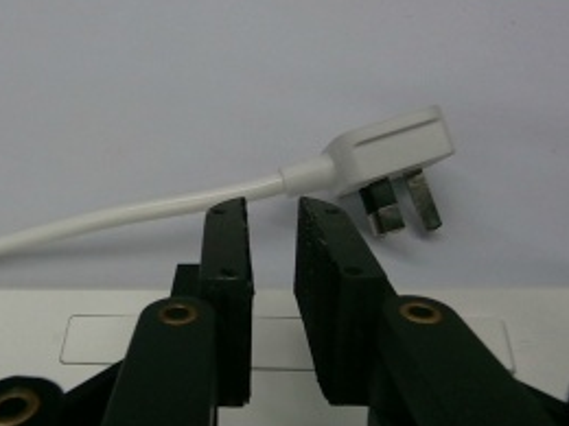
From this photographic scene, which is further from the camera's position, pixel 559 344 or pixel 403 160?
pixel 403 160

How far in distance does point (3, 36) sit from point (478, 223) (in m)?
0.250

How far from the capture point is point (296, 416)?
0.384 ft

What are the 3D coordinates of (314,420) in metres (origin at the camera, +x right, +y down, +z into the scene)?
(0.007, 0.050, 0.117)

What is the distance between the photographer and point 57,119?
0.207 metres

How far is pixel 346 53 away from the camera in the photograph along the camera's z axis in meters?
0.214

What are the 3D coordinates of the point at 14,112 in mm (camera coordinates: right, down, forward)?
(-128, -48, 211)

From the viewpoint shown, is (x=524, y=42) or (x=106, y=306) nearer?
(x=106, y=306)

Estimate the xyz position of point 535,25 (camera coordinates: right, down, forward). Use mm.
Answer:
(106, -80, 214)

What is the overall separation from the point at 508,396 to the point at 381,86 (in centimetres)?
16.3

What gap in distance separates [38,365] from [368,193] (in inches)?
4.41

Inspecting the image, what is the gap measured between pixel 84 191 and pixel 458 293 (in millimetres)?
141

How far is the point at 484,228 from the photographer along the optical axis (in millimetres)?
168

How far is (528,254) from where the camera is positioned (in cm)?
16.2

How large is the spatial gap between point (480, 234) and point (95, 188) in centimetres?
14.3

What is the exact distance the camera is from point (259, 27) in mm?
227

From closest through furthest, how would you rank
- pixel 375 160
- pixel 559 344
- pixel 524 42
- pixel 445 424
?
pixel 445 424 < pixel 559 344 < pixel 375 160 < pixel 524 42

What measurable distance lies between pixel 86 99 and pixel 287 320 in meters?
0.151

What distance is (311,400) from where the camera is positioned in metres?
0.119

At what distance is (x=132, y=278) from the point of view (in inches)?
6.48

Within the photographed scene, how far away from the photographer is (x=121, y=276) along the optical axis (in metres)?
0.165

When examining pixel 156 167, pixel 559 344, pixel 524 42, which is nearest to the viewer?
pixel 559 344

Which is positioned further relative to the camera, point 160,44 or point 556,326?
point 160,44
